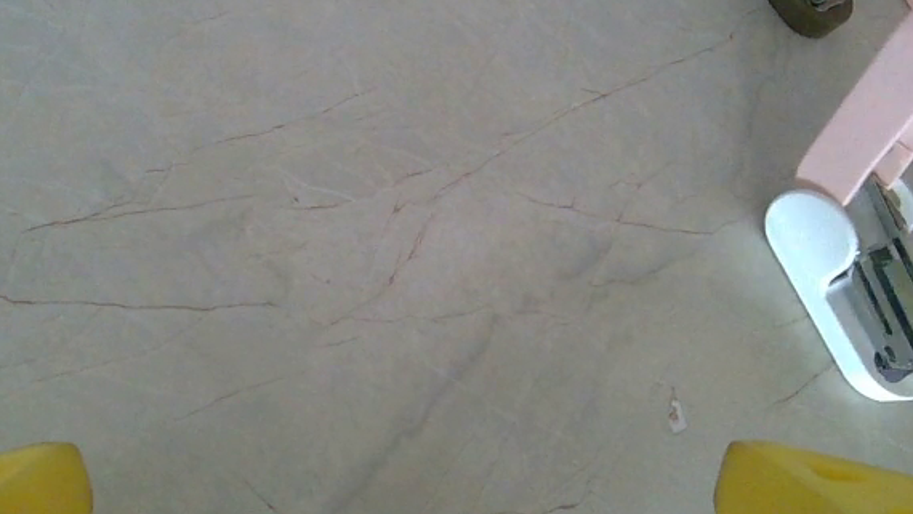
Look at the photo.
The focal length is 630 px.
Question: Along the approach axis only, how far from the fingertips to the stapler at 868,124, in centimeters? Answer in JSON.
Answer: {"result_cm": 7.9}

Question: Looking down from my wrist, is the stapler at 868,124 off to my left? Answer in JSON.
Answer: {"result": false}

